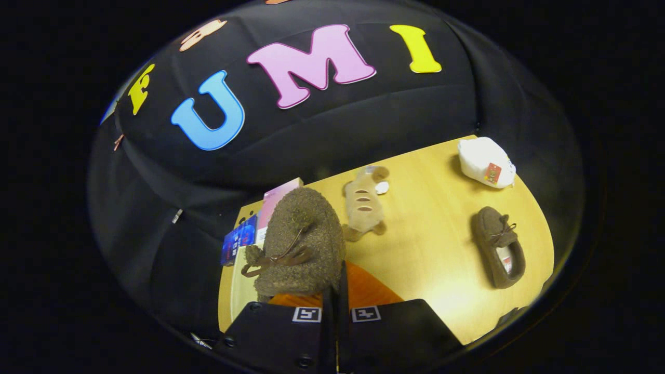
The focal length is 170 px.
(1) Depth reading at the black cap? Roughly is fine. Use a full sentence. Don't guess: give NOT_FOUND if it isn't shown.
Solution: NOT_FOUND
(2) From this vantage point, how far off is the tan plush toy? Roughly is fine. Use a full sentence. Don't guess: give NOT_FOUND if it isn't shown.
Solution: The tan plush toy is at a depth of 0.43 m.
(3) Quick one: the spot at pixel (447, 203) nearer the lens than the spot at pixel (467, 108)? Yes or no?
Solution: Yes.
(4) Can you see the wooden worktop? Yes or no?
Solution: Yes.
